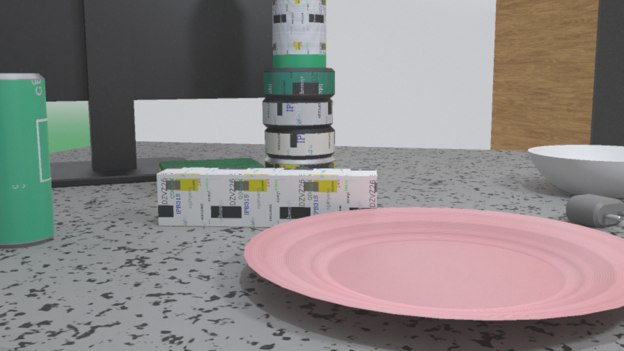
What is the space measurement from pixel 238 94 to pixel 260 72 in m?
0.05

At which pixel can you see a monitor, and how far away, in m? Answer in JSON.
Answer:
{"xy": [134, 65], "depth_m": 0.869}

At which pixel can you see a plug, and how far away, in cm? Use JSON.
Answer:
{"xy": [595, 210], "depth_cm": 56.0}

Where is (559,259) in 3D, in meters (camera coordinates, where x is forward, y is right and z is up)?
(0.448, 0.170, -0.058)

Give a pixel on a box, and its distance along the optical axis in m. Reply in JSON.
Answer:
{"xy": [259, 195], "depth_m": 0.568}

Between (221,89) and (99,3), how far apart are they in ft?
0.64

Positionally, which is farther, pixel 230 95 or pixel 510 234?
pixel 230 95

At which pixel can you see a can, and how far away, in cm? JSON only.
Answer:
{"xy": [299, 83], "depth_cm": 74.0}

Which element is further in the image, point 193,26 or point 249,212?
point 193,26

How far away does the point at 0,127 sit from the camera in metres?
0.49

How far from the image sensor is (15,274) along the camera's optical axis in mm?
440

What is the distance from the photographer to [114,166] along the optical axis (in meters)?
0.85

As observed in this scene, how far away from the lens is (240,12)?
2.996ft

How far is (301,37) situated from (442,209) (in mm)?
291

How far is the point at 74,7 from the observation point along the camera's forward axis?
83.2 centimetres

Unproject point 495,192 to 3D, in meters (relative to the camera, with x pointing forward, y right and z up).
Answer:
(0.739, 0.207, -0.019)

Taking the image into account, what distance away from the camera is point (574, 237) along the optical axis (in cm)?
47.4

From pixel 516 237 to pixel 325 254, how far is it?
15.0cm

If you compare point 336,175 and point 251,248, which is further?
point 336,175

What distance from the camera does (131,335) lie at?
337 mm

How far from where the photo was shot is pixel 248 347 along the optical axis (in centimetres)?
32.1
